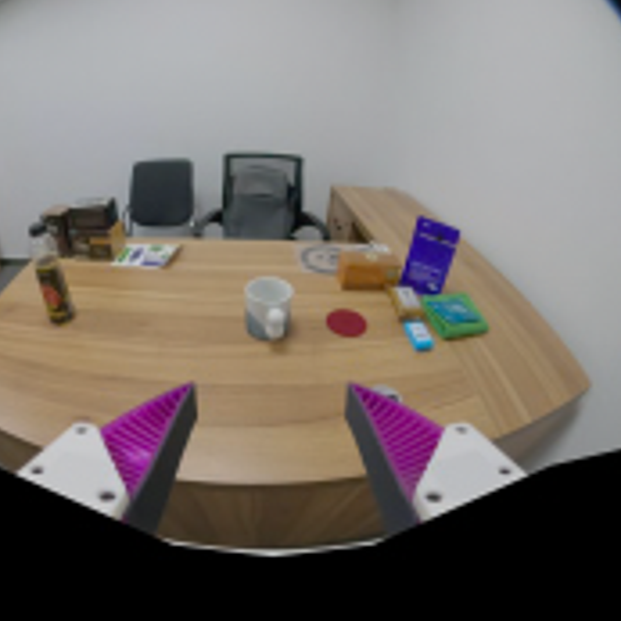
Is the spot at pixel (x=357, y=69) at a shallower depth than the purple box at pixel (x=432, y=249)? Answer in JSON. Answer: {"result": false}
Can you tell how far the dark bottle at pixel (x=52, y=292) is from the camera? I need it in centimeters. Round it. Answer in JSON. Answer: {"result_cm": 48}
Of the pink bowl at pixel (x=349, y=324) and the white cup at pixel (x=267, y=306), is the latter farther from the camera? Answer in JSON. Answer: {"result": false}
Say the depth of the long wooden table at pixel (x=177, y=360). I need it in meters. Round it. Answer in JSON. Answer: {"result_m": 0.53}
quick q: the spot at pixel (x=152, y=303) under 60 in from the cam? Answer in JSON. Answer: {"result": true}
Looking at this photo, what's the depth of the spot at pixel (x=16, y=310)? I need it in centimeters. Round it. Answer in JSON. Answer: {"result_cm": 51}
